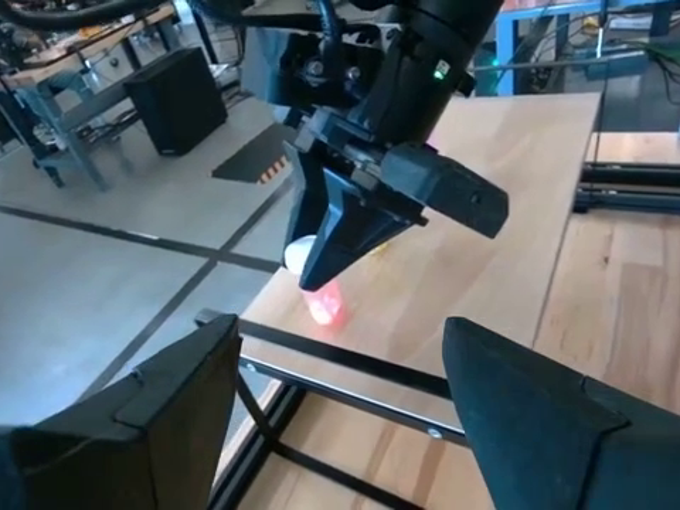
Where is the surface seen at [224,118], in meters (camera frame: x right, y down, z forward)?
(-0.928, -1.094, 3.622)

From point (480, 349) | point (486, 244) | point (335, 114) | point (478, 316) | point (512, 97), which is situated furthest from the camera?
point (512, 97)

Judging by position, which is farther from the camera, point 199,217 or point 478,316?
point 199,217

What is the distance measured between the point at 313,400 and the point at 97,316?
1.937m

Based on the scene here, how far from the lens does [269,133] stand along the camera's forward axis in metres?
3.229

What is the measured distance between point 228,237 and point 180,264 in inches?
10.81

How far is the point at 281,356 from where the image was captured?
0.998 ft

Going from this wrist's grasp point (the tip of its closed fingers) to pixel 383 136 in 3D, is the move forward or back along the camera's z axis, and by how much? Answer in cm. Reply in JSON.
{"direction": "forward", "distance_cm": 13.4}

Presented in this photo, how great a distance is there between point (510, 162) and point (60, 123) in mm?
3337

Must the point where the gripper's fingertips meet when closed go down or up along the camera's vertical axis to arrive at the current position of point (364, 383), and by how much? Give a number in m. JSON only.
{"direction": "down", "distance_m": 0.056}

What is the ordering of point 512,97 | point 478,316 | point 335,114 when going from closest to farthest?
1. point 335,114
2. point 478,316
3. point 512,97

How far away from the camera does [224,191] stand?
2.724 metres

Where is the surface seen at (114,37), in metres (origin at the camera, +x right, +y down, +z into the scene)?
(-1.576, -1.518, 3.085)

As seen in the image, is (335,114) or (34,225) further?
(34,225)

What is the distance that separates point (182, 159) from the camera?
3265mm

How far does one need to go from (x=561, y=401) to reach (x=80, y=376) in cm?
205.1

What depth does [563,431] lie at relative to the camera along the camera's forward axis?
6.9 centimetres

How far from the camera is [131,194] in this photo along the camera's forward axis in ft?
9.814

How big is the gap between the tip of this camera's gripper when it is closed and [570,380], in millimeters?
48

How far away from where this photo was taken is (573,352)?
16.76 inches

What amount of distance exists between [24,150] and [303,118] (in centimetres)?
515.4

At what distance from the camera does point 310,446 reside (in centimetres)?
40.8

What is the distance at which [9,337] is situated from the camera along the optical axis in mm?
2055

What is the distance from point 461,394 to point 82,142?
3862mm

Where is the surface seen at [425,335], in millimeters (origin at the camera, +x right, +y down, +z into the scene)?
(53, 50, 290)

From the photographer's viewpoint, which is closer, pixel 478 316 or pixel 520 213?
pixel 478 316

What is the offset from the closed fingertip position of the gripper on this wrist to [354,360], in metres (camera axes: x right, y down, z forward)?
(0.006, 0.045, 0.175)
